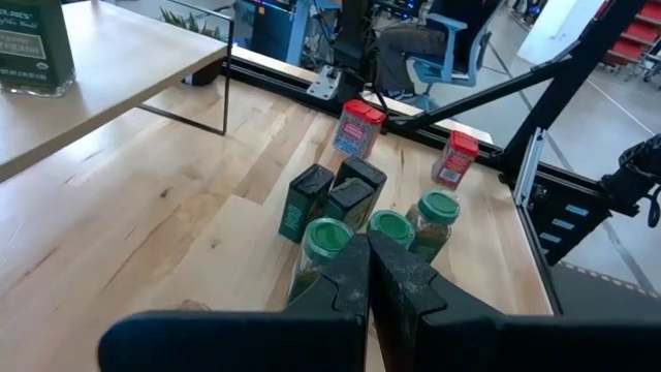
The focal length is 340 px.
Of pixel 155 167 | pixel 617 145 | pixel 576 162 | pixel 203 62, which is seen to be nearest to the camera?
pixel 203 62

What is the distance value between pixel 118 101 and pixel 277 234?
0.217 meters

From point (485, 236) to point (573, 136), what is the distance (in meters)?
3.488

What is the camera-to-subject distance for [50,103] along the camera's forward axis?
26.3 cm

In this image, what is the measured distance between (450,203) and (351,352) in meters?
0.359

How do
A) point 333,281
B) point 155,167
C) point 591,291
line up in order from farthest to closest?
point 591,291 → point 155,167 → point 333,281

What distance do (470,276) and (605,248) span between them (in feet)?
7.542

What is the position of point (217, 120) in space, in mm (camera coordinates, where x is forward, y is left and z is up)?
(576, 199, 118)

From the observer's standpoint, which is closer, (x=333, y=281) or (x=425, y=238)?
(x=333, y=281)

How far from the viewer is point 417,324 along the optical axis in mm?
59

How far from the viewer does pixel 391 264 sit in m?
0.080

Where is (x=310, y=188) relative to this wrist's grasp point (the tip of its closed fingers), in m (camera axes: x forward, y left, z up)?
(0.258, 0.035, 0.020)

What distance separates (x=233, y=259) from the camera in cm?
37.0

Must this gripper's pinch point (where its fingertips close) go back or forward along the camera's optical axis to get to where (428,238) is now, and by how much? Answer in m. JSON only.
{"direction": "forward", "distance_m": 0.261}

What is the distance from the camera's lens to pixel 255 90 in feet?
2.288

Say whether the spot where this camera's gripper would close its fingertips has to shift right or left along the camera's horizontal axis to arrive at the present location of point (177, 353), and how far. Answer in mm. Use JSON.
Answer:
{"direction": "left", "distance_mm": 27}

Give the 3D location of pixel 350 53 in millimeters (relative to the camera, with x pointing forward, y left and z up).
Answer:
(601, -32, 244)

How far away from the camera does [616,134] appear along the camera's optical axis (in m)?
3.576

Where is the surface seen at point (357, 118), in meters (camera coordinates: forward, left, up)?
(0.555, -0.042, 0.117)

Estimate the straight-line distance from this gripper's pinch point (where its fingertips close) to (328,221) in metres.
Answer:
0.188

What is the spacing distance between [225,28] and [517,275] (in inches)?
20.86

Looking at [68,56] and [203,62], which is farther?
[203,62]

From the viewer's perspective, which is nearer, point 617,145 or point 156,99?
point 156,99

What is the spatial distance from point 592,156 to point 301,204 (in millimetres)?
3543

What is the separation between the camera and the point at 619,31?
0.527m

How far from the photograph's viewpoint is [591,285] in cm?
151.4

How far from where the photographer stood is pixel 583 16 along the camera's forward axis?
4191mm
